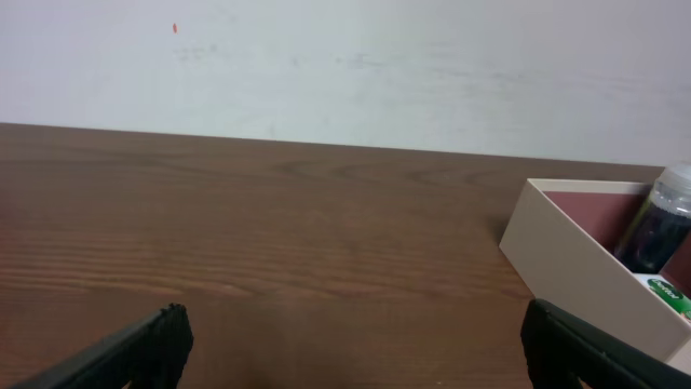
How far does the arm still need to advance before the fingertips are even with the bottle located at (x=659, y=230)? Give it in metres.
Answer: 0.228
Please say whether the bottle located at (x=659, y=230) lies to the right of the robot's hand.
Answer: yep
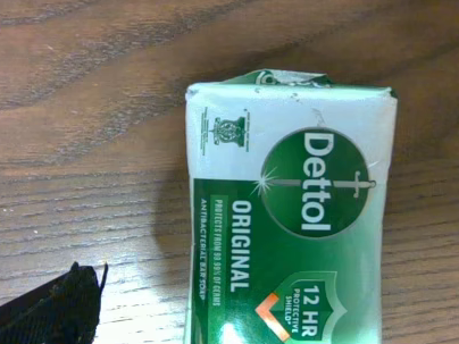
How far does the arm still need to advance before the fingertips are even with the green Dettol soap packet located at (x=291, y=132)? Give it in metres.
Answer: 0.014
